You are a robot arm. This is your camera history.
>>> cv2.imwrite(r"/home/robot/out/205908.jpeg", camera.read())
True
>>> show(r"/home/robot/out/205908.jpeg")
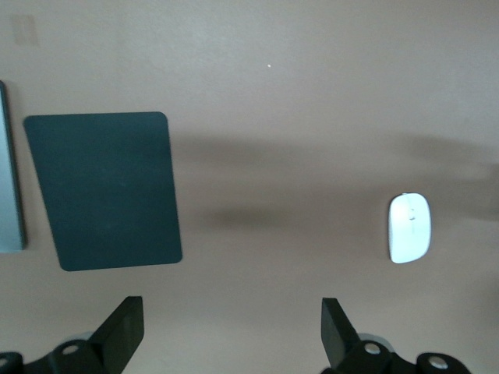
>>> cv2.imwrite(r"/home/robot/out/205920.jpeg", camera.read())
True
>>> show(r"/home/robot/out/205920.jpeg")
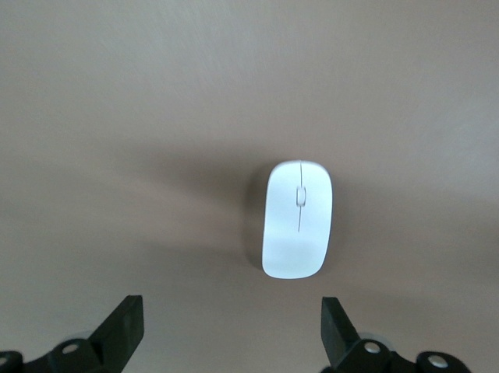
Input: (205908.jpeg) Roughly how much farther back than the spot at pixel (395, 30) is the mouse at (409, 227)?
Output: 0.065 m
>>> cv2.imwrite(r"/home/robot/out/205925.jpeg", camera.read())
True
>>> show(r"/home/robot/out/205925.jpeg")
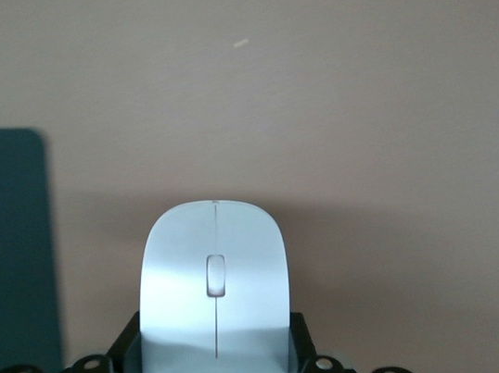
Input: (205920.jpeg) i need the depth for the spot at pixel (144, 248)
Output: 0.277 m
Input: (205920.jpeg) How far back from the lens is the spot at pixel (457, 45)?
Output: 0.248 m
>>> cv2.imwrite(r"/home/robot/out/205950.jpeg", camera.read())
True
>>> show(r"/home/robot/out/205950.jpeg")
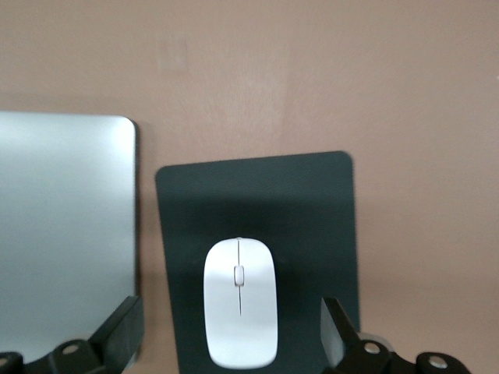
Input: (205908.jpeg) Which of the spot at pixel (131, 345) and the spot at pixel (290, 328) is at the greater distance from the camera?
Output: the spot at pixel (290, 328)
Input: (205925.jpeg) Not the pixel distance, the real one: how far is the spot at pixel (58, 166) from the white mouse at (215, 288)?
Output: 0.151 m
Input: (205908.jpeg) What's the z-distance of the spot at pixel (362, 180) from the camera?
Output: 0.418 m
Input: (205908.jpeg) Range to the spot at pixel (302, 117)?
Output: 0.382 m
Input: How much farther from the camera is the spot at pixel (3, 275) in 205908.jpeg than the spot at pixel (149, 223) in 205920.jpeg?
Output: 0.129 m
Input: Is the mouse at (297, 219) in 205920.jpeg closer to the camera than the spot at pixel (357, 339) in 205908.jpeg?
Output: no
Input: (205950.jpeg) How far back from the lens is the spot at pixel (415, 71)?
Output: 0.240 m
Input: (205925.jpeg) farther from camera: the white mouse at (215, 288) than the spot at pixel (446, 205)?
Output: no
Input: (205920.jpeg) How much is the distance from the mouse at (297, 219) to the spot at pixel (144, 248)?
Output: 0.141 m
